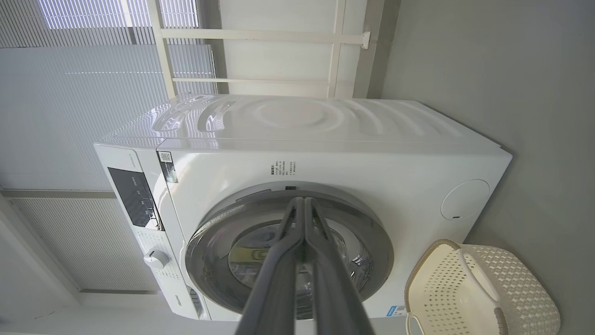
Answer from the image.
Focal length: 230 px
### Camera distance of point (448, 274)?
~52.9 centimetres

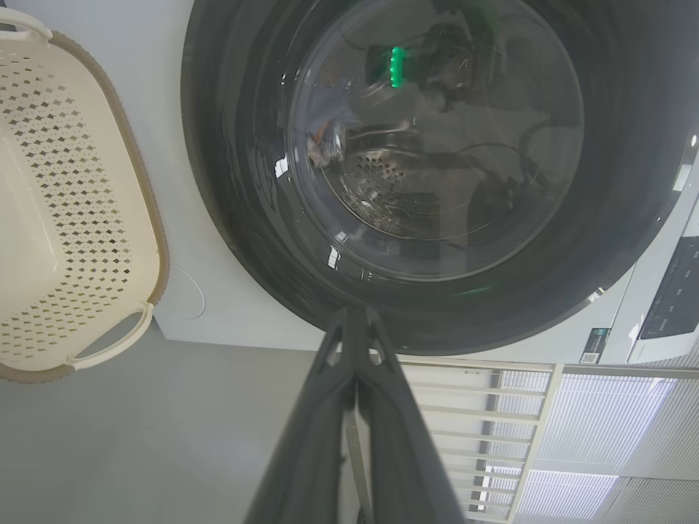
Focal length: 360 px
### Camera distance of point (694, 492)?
~75.4 centimetres

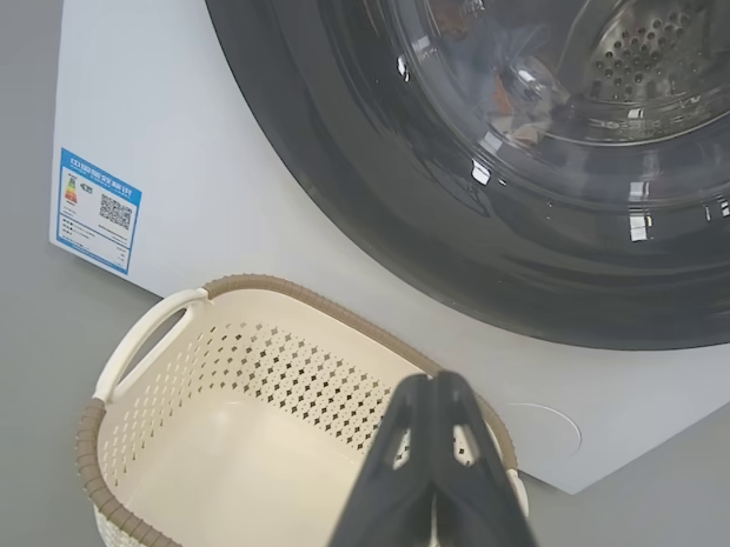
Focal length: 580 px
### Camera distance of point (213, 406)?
~51.9 centimetres

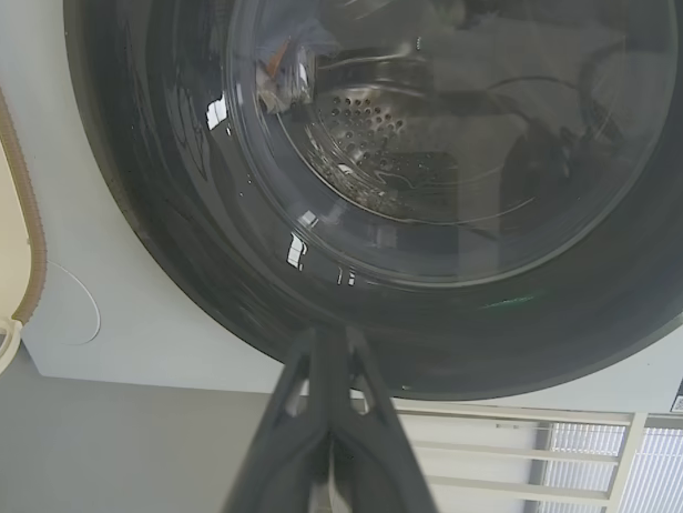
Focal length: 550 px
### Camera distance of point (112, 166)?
~37.7 centimetres

